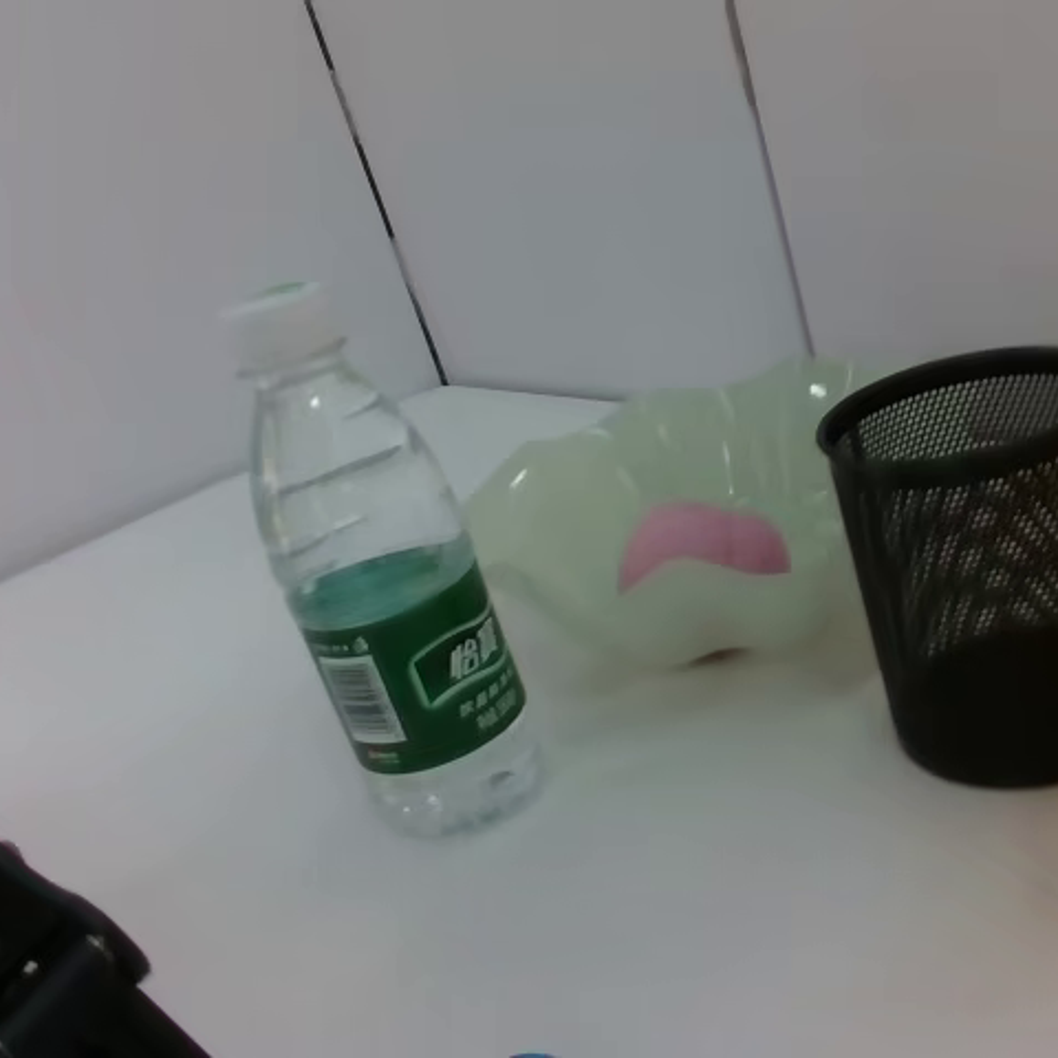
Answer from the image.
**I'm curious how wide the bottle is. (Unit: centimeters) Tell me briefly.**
5.7 centimeters or so.

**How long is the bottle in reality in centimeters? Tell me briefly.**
17.8 centimeters end to end.

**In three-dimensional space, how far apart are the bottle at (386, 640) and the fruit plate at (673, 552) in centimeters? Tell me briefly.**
11.7 centimeters

